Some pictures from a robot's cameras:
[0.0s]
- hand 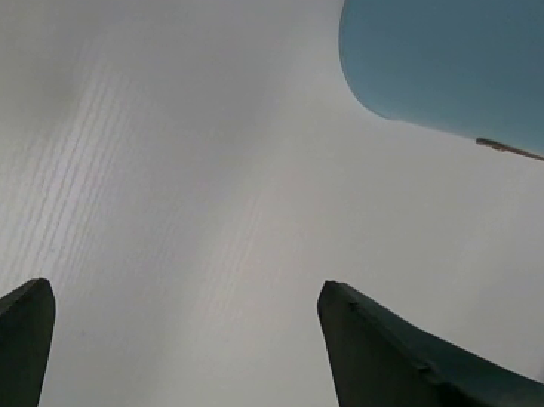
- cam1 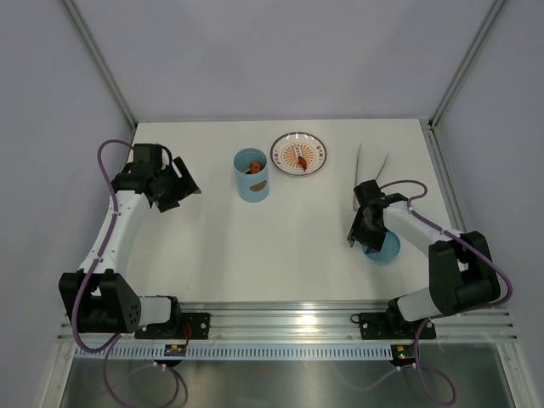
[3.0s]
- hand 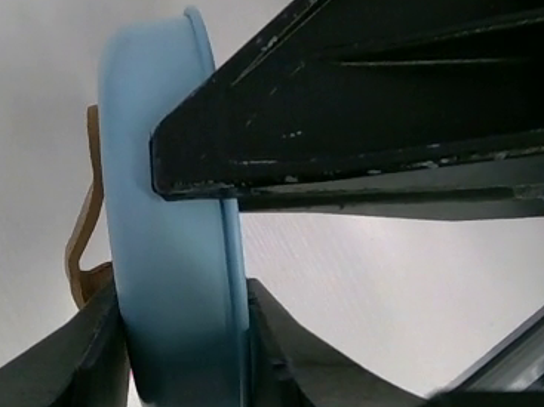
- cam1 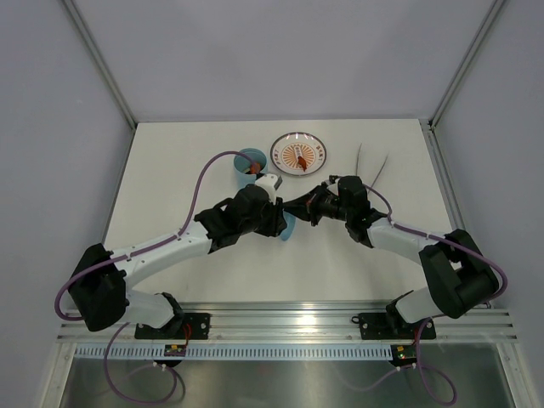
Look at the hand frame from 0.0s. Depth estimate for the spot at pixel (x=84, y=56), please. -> Approx. 26.5 cm
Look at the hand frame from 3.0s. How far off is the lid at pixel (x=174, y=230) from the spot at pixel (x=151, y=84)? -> Approx. 2.9 cm
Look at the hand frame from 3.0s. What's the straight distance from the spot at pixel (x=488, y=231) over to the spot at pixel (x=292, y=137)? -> Approx. 29.8 cm
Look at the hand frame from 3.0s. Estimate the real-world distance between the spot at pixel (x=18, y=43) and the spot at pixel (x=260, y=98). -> Approx. 19.3 cm
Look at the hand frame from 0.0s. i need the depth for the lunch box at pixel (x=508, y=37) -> Approx. 24.0 cm
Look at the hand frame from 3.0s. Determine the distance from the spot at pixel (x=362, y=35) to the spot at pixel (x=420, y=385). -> Approx. 28.3 cm
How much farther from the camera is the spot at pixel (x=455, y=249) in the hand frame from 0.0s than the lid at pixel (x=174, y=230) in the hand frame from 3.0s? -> 32.2 cm
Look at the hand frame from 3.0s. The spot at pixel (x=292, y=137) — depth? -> Approx. 10.0 cm
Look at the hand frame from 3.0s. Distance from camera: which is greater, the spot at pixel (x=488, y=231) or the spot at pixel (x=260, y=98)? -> The spot at pixel (x=488, y=231)
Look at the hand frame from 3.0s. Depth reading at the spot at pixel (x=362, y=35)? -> Approx. 10.5 cm
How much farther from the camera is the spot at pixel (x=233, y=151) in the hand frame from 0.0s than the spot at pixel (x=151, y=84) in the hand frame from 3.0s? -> 20.9 cm
